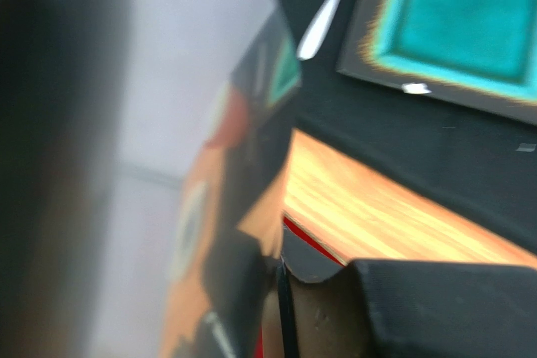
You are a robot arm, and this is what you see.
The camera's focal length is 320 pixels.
The dark brown chocolate @ (321,317) is located 0.11 meters from the end effector's fingertips.
